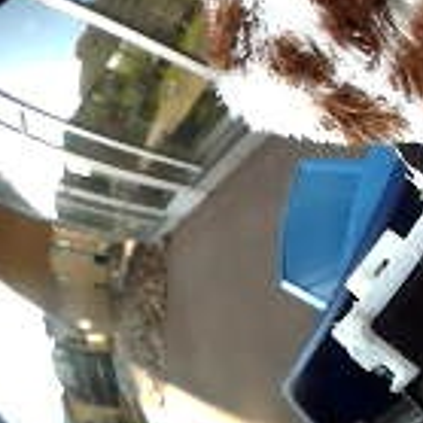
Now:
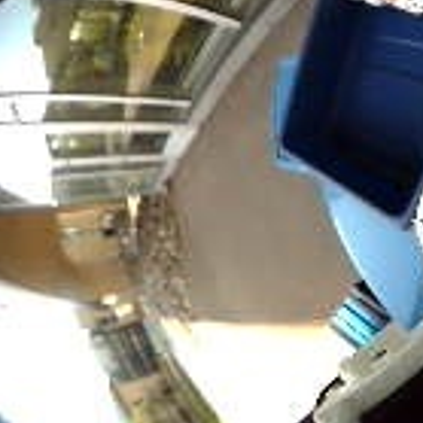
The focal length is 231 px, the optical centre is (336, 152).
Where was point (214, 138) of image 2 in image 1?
[219, 211]
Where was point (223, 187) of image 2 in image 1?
[220, 265]
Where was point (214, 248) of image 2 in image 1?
[199, 323]
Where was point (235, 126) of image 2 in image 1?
[244, 205]
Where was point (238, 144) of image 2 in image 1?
[244, 225]
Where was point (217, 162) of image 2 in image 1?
[218, 237]
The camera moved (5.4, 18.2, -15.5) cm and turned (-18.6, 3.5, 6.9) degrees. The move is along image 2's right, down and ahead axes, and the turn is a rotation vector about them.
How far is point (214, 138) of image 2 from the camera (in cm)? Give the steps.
Same point in image 1: (219, 211)
Lens distortion: too large to triangulate
Estimated depth ≈ 236.7 cm
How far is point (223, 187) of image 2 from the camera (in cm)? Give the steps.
Same point in image 1: (220, 265)
Lens distortion: too large to triangulate
Estimated depth ≈ 226.5 cm
